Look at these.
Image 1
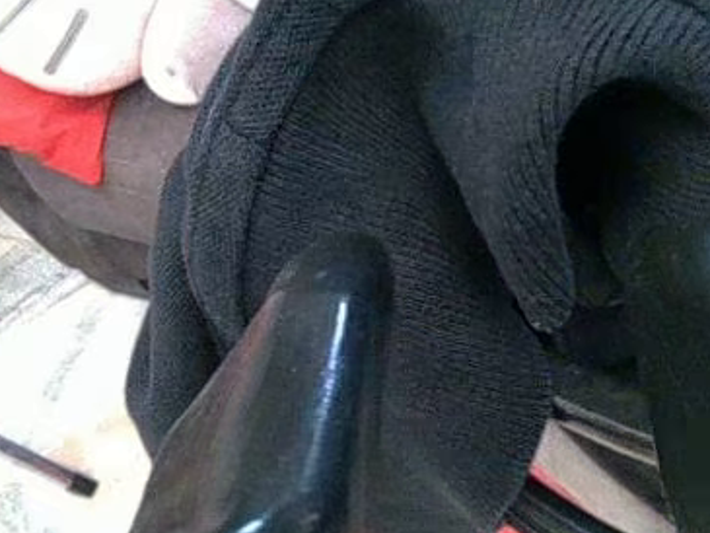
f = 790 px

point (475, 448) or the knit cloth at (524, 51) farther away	Point (475, 448).
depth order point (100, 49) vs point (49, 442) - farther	Point (49, 442).
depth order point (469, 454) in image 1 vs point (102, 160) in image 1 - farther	Point (102, 160) in image 1.
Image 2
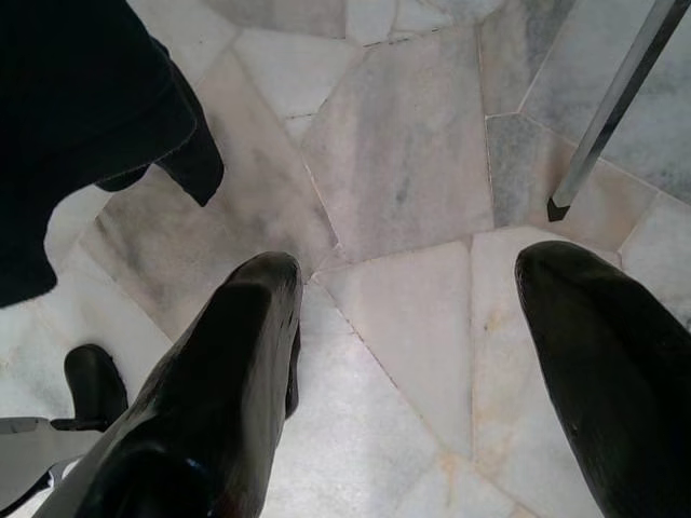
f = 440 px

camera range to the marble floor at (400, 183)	0.620 m.
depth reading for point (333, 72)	0.616 m.
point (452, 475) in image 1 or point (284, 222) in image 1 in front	Point (284, 222) in image 1.
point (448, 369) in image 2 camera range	0.619 m.
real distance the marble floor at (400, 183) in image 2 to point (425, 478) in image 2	0.421 m.
